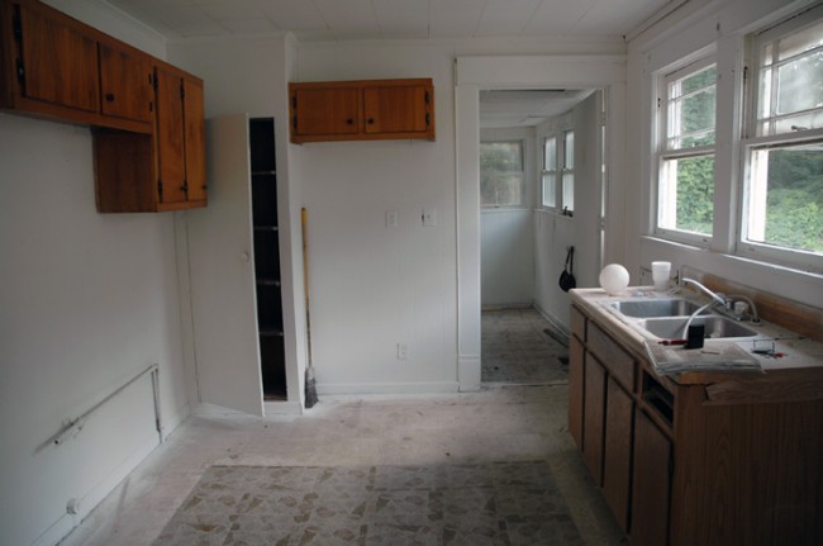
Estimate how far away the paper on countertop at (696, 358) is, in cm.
182.2
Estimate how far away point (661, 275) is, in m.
2.992
